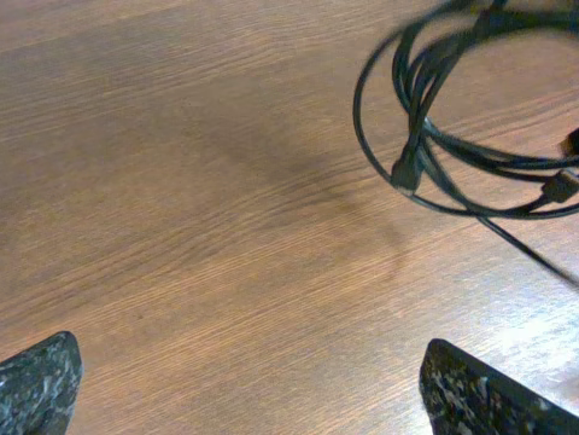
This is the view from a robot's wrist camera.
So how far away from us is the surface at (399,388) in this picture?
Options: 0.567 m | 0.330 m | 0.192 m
0.330 m
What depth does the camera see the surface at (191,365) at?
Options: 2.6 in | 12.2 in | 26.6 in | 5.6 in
12.2 in
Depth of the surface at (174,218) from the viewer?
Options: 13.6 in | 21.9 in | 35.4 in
13.6 in
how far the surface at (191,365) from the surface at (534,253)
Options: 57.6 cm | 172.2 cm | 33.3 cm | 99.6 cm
33.3 cm
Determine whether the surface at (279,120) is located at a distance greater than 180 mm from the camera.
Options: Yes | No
Yes
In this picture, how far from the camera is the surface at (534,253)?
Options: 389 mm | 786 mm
389 mm
